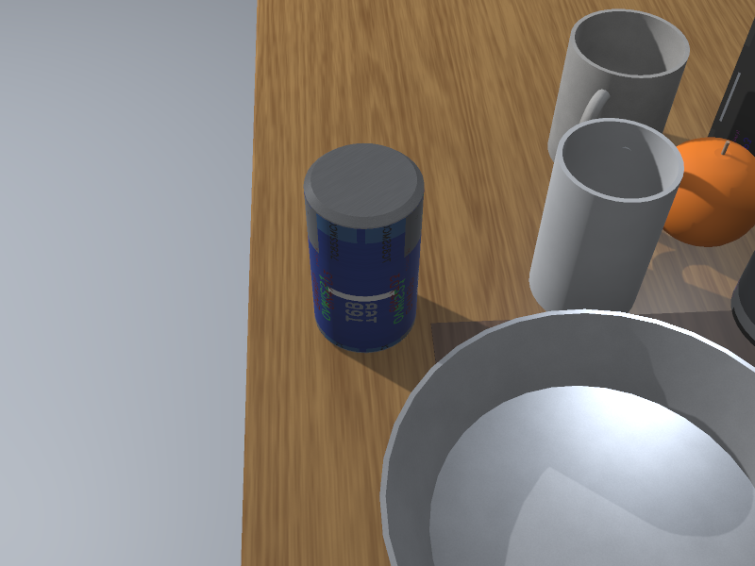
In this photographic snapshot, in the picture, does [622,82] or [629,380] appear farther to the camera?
[622,82]

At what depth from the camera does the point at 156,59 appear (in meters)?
2.22

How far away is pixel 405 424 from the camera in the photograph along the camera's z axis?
45.2cm

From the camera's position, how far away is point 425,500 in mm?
459

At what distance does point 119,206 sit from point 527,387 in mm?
1541

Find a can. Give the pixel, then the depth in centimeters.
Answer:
(364,244), 45.1 centimeters

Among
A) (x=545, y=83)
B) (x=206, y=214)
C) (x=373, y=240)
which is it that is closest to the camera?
(x=373, y=240)

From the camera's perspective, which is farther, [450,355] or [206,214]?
[206,214]

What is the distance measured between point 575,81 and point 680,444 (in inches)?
10.06

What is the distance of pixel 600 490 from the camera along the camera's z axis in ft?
1.54

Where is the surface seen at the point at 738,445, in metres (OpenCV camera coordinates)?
(0.205, 0.092, 0.480)

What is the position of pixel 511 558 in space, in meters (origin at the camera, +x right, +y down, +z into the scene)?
(0.071, 0.145, 0.444)

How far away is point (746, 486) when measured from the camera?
1.547ft

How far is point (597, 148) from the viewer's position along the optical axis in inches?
20.46

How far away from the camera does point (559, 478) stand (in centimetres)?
47.4

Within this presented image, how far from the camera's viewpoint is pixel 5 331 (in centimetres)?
165.8

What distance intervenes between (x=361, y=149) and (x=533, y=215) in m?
0.19

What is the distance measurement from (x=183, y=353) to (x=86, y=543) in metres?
0.39
